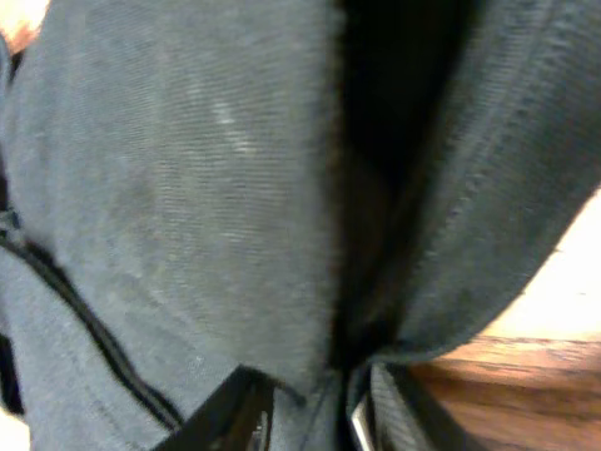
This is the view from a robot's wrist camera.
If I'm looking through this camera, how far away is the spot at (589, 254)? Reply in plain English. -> Close to 6.6 cm.
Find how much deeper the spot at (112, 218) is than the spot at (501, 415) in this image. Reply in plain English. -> Around 4.8 cm, I think.
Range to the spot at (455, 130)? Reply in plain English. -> 7.9 cm.
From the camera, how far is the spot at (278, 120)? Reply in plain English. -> Roughly 7.2 cm.
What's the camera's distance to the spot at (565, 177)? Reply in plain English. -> Looks like 7.1 cm.
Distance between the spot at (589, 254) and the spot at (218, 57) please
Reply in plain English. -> My estimate is 7.5 cm.
